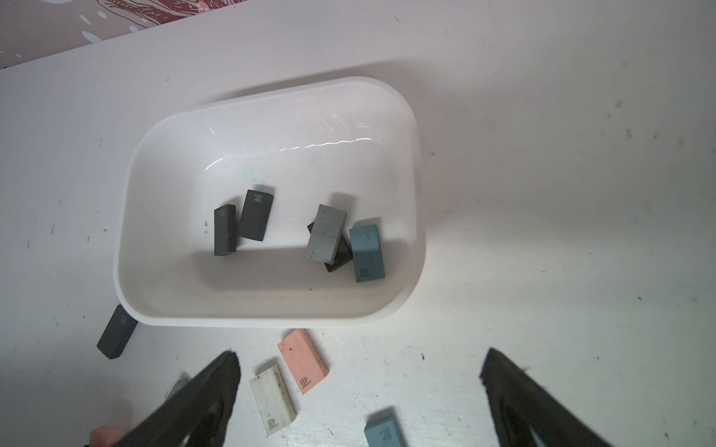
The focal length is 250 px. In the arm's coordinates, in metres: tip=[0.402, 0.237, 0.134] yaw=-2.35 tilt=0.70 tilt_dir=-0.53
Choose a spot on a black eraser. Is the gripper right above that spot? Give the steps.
Black eraser: pixel (257, 203)
Going straight down, the gripper lands at: (390, 317)
Offset right in the picture: about -0.126 m
Offset up in the picture: about 0.096 m
Picture right, in the arm's axes = (cos(yaw), sin(yaw)) = (cos(-2.35), sin(-2.35)) = (-0.703, -0.711)
Picture up, in the arm's axes = (-sin(yaw), cos(yaw)) = (0.711, -0.703)
Move = offset right * picture right + offset up * picture up = -0.126 * (-0.703, -0.711) + 0.096 * (0.711, -0.703) = (0.157, 0.022) m
New position = tip + move = (0.402, 0.237) + (0.157, 0.022) = (0.559, 0.259) m
Length of the move = sqrt(0.157^2 + 0.022^2) = 0.159 m
Lined up (within 0.02 m)? 0.159 >= 0.02, so no
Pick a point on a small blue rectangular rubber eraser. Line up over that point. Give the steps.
Small blue rectangular rubber eraser: pixel (381, 432)
Going straight down, the gripper lands at: (390, 317)
Offset right in the picture: about -0.007 m
Offset up in the picture: about -0.077 m
Picture right, in the arm's axes = (cos(yaw), sin(yaw)) = (cos(-2.35), sin(-2.35)) = (-0.703, -0.711)
Picture up, in the arm's axes = (-sin(yaw), cos(yaw)) = (0.711, -0.703)
Move = offset right * picture right + offset up * picture up = -0.007 * (-0.703, -0.711) + (-0.077) * (0.711, -0.703) = (-0.050, 0.059) m
New position = tip + move = (0.402, 0.237) + (-0.050, 0.059) = (0.352, 0.296) m
Length of the move = sqrt((-0.050)^2 + 0.059^2) = 0.077 m
Lined up already (within 0.02 m)? 0.077 >= 0.02, so no
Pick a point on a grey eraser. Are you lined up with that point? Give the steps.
Grey eraser: pixel (329, 222)
Going straight down, the gripper lands at: (390, 317)
Offset right in the picture: about -0.049 m
Offset up in the picture: about 0.074 m
Picture right, in the arm's axes = (cos(yaw), sin(yaw)) = (cos(-2.35), sin(-2.35)) = (-0.703, -0.711)
Picture up, in the arm's axes = (-sin(yaw), cos(yaw)) = (0.711, -0.703)
Move = offset right * picture right + offset up * picture up = -0.049 * (-0.703, -0.711) + 0.074 * (0.711, -0.703) = (0.087, -0.017) m
New position = tip + move = (0.402, 0.237) + (0.087, -0.017) = (0.489, 0.220) m
Length of the move = sqrt(0.087^2 + (-0.017)^2) = 0.089 m
Lined up (within 0.02 m)? 0.089 >= 0.02, so no
